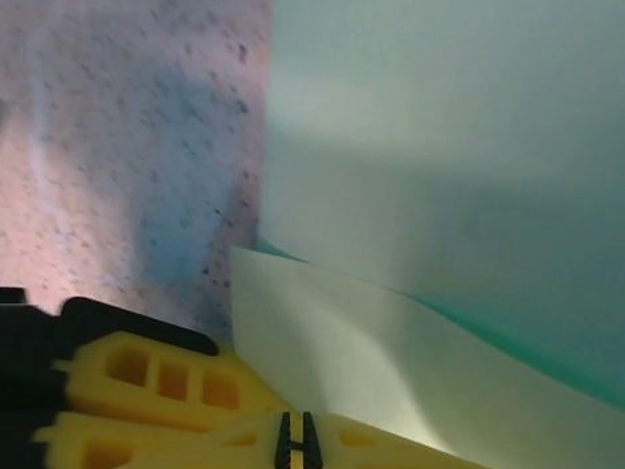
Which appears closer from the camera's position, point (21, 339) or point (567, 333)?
point (567, 333)

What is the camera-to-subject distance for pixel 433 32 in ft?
0.283

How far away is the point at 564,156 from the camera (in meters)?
0.078

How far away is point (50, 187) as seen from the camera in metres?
0.205

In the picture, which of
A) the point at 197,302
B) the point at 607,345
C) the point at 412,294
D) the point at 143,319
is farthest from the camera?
the point at 197,302

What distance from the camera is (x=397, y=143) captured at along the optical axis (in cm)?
9.5

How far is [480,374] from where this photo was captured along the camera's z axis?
0.095 metres

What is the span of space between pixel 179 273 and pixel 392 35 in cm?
9.6

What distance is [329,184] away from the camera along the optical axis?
0.356ft

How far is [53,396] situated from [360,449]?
0.219 feet

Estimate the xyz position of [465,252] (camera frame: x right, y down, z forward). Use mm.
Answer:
(27, 3, 92)

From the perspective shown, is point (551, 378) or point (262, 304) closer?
point (551, 378)

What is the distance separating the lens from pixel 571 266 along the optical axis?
8.0 centimetres

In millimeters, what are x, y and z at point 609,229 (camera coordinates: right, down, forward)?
(43, -1, 76)

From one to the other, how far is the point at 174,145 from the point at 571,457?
0.116 metres

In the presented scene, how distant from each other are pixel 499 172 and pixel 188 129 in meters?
0.083

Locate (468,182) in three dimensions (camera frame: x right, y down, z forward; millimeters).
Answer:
(26, -9, 88)

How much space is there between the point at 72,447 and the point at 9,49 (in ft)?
0.567

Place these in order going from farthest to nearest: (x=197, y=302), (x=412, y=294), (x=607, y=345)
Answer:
(x=197, y=302), (x=412, y=294), (x=607, y=345)

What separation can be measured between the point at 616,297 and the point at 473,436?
0.039 m

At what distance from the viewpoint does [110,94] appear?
0.158 m

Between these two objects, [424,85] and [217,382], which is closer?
[424,85]

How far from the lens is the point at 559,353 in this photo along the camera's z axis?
8.4 cm
